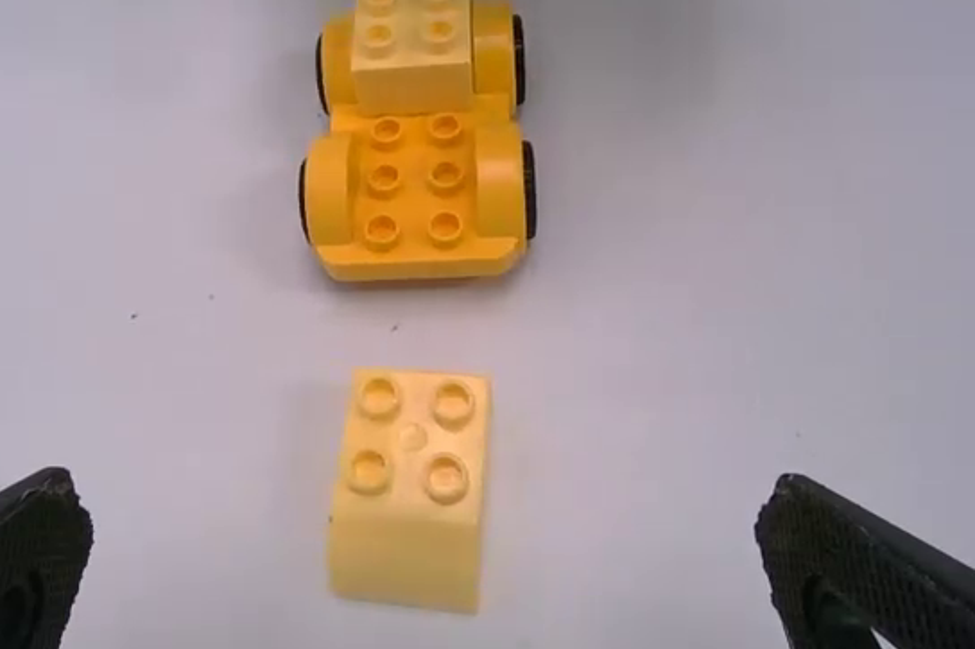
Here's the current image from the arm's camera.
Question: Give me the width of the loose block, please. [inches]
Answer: 1.2 inches

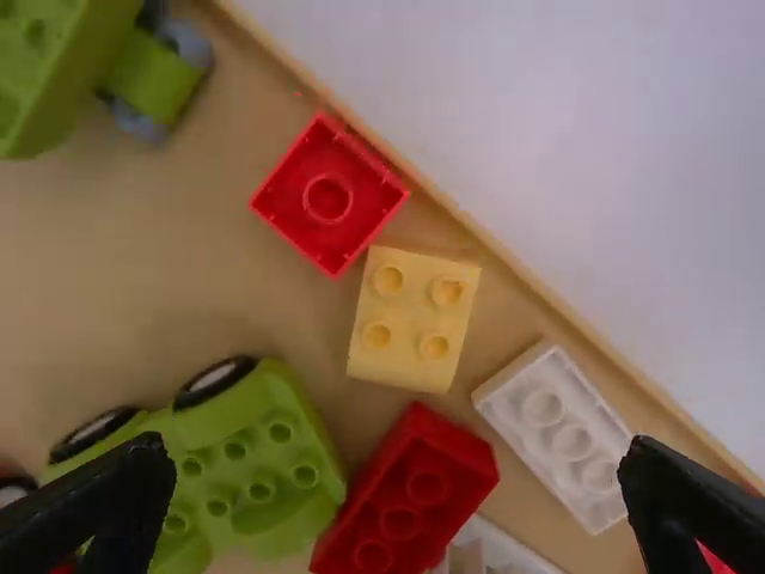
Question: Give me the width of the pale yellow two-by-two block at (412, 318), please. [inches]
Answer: 1.2 inches

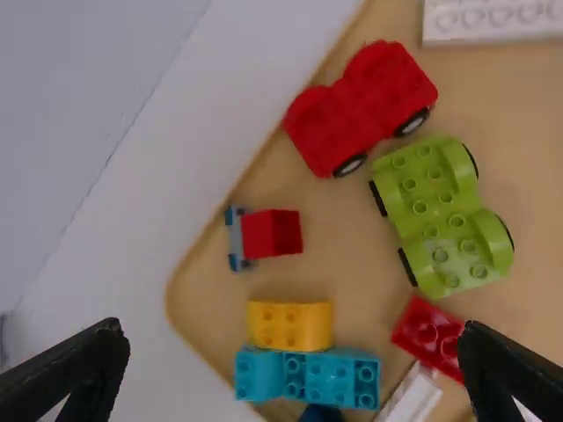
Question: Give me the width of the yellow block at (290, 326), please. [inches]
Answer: 1.3 inches

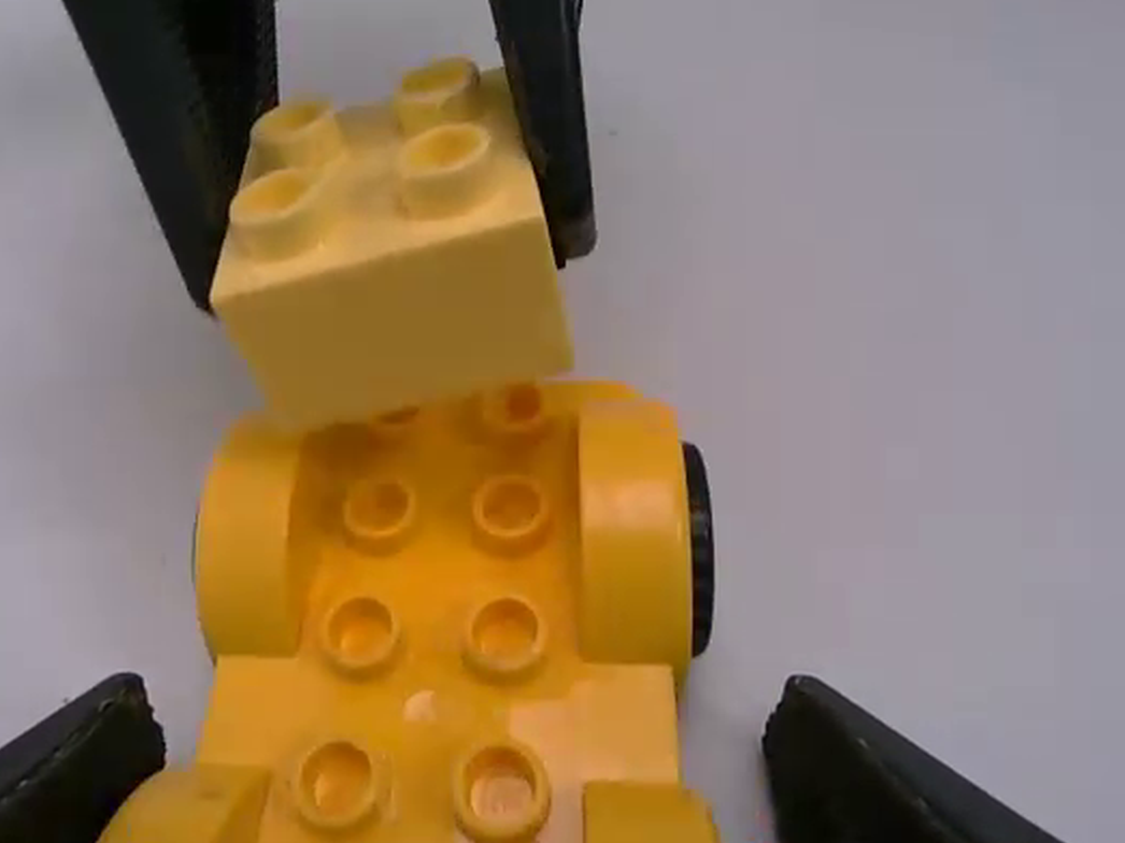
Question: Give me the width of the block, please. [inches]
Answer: 1.3 inches

